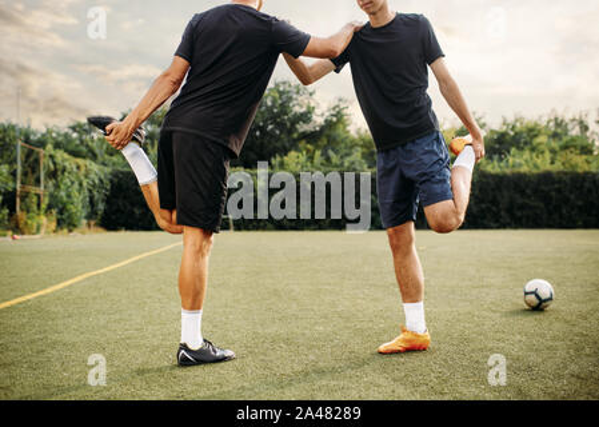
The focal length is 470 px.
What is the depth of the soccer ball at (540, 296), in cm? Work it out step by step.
Opposite edges: (522, 294), (554, 294)
Physical size ≈ 28.0 cm
Size in pixels = 554 - 522 = 32 px
Distance = focal length * physical size / size in pixels = 470 * 28.0 / 32 = 411.2 cm
